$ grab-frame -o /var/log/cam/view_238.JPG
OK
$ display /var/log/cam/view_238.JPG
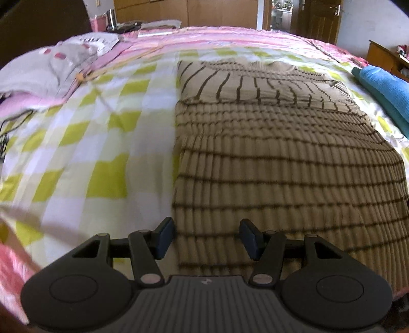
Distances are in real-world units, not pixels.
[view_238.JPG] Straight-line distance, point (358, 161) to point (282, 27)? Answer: 572.8 cm
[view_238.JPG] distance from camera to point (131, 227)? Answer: 16.6 cm
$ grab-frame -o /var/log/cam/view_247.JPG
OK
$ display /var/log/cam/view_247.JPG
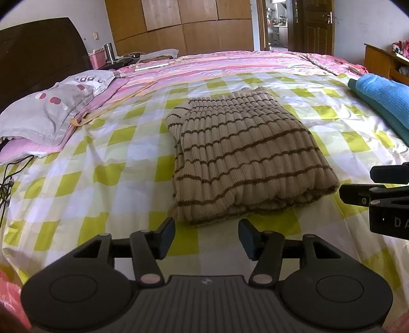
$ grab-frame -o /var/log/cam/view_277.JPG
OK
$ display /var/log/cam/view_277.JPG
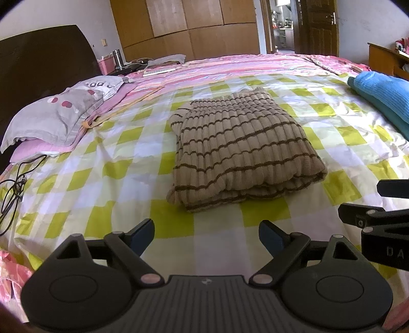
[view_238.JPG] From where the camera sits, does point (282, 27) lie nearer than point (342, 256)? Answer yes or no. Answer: No
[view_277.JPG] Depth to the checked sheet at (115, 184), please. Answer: 28.2 cm
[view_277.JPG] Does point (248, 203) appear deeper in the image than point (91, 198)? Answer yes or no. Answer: No
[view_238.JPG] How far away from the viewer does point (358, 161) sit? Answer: 19.4 cm
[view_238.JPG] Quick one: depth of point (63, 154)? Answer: 23.6 cm
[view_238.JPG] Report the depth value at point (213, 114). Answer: 26.4 cm
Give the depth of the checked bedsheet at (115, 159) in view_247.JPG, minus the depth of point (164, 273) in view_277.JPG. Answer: 13.4 cm
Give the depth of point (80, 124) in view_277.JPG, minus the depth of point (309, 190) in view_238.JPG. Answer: 29.5 cm
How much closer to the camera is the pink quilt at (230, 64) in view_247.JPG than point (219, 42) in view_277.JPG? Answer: 113.7 cm
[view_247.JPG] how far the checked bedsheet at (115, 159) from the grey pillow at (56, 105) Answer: 35.3 cm
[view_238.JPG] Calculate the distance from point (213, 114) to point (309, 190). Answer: 16.6 cm
